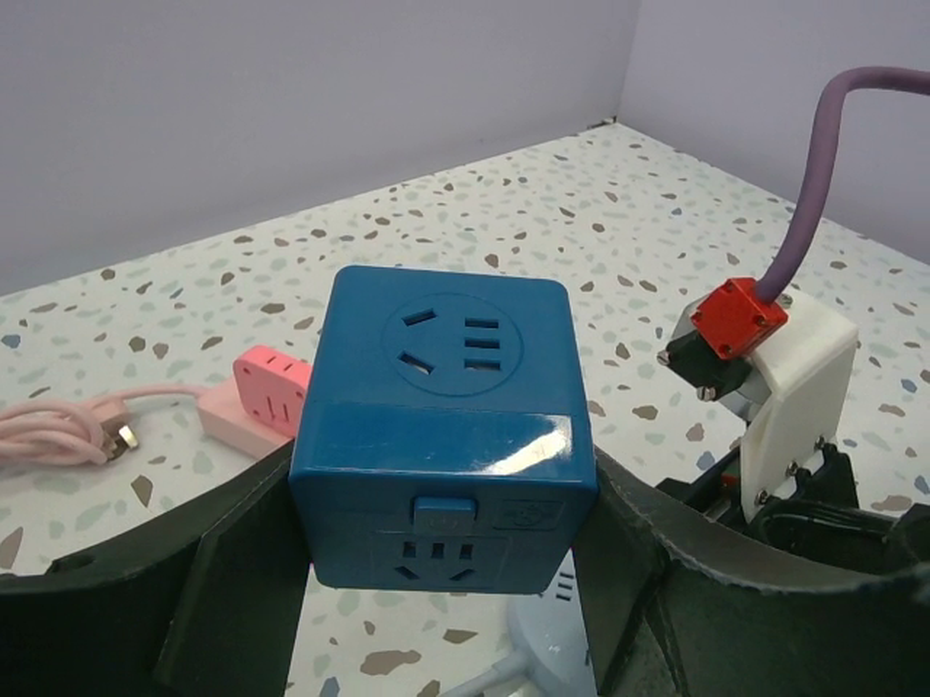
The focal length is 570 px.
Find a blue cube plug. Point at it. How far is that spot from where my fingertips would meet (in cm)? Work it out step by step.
Where the fingertips would meet: pixel (442, 446), depth ≈ 14.8 cm
Blue cube plug: pixel (443, 465), depth ≈ 10.3 cm
Ahead = object depth − fingertip depth = 10.3 − 14.8 = -4.5 cm
Right of the fingertips ≈ 0.3 cm
Down from the fingertips ≈ -0.4 cm
Total distance = √(ahead² + right² + down²) = √((-4.5)² + 0.3² + (-0.4)²) = 4.5 cm
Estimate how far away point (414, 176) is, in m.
0.74
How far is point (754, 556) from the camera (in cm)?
7.2
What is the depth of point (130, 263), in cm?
55.0
